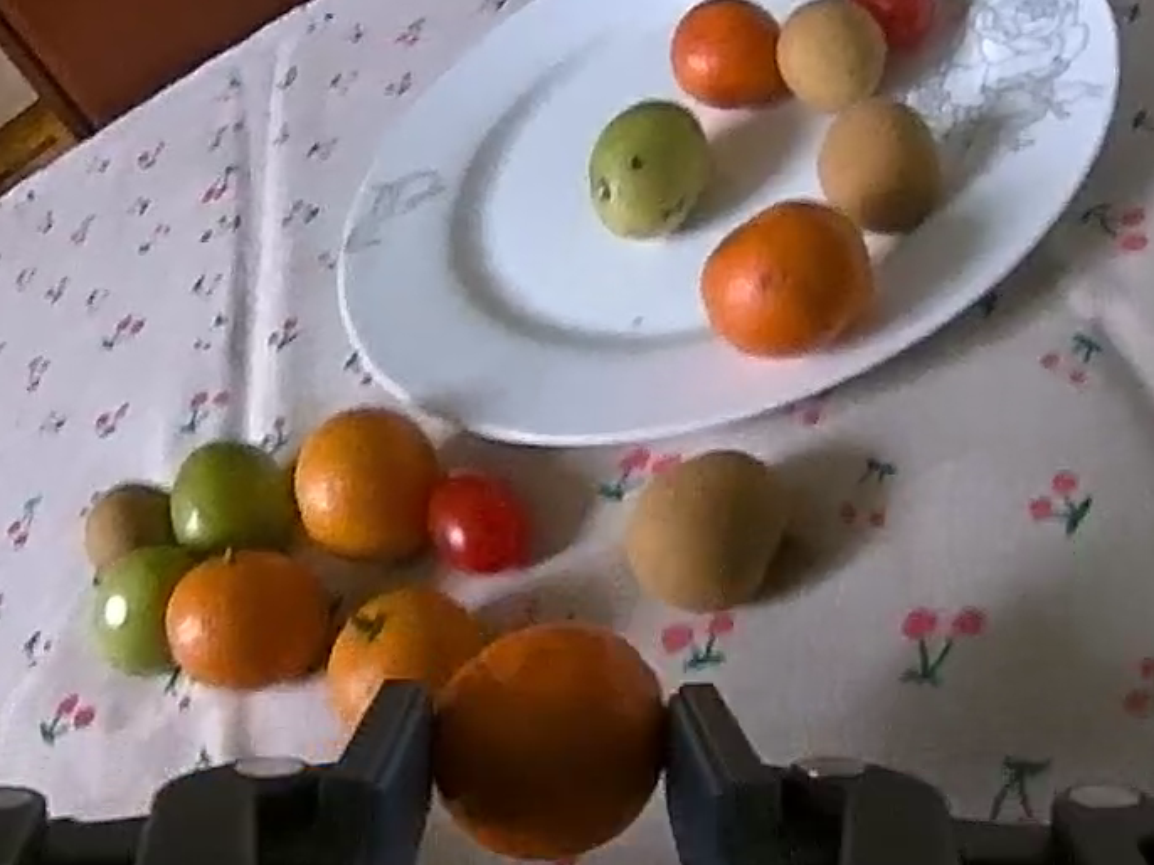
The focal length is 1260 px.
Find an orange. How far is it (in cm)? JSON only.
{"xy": [544, 748], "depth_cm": 13.4}
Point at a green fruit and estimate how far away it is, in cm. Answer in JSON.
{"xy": [646, 170], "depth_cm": 27.8}
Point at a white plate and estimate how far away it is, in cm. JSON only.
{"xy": [497, 308], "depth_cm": 29.9}
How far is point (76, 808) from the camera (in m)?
0.262
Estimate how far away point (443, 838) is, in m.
0.216
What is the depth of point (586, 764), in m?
0.134
